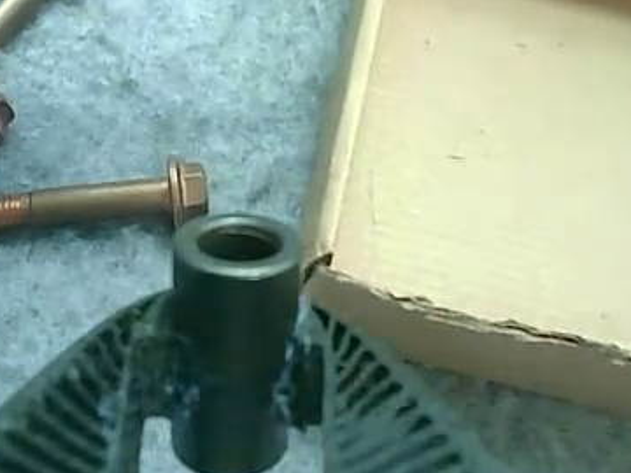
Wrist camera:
Could you estimate how far the point at column 581, row 342 is from the camera?
16.8 cm.
Does the point at column 158, row 79 appear closer to the camera than the point at column 13, row 319 in this picture? Yes or no?
No.
the depth at the point at column 621, row 86?
25.7 cm.
The point at column 120, row 98 closer than 40 cm to the lens? Yes or no?
Yes.
How far away from the viewer does the point at column 284, row 211 sit?
22.0 cm.
Depth to the point at column 120, row 130, please.
22.0 cm.
